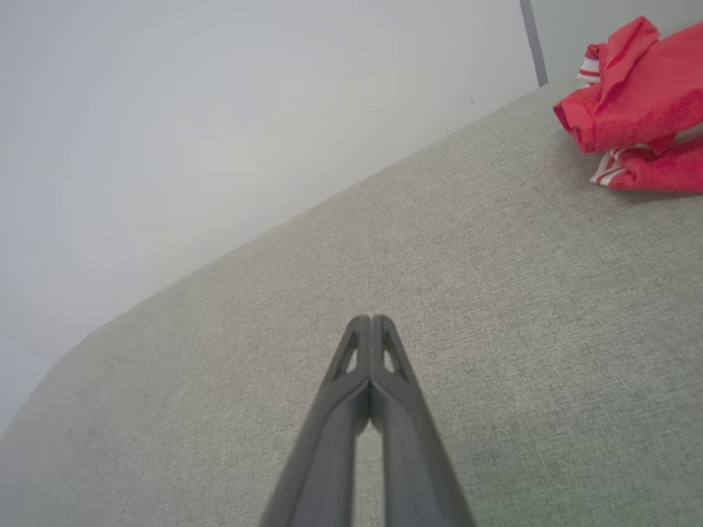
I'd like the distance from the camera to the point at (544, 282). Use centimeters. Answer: 19.0
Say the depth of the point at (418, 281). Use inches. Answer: 9.4
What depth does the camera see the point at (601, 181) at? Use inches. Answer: 8.3
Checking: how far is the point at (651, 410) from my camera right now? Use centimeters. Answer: 13.0
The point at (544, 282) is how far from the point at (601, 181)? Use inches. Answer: 3.2
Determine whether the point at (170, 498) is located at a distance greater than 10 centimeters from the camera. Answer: Yep
